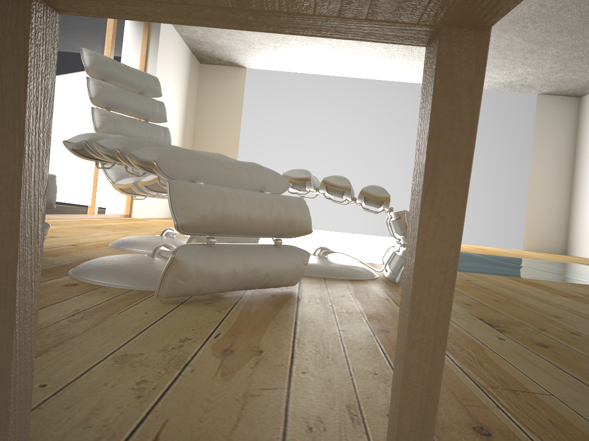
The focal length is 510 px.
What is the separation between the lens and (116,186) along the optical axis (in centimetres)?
239

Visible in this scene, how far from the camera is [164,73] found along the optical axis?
20.7 feet

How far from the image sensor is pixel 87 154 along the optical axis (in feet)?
5.01

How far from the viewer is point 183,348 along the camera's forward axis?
87 cm

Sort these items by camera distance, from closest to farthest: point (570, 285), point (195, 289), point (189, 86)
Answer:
point (195, 289) < point (570, 285) < point (189, 86)

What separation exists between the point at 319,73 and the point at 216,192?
700 centimetres

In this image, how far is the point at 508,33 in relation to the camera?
5642mm

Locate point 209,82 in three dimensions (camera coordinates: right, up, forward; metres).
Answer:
(-1.34, 1.95, 8.08)

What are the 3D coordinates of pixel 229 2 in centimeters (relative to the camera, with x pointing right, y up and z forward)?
(-4, 14, 34)

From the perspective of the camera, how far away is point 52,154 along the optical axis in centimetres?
408

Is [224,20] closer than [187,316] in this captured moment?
Yes

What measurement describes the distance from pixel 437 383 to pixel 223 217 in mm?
966

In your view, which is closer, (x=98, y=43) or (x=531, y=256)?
(x=98, y=43)

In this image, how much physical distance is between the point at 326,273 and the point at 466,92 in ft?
5.73

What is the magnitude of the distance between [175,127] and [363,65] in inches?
111

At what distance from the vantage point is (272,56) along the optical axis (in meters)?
7.33

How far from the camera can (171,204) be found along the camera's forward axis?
1213 millimetres

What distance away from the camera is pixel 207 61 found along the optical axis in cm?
793

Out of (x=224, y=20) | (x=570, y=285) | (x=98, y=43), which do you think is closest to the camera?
(x=224, y=20)

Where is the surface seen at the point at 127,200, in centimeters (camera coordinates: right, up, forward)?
(-192, 6, 587)

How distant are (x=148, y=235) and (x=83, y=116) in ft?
8.25

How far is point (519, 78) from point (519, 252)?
2468mm

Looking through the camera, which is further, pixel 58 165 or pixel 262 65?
pixel 262 65
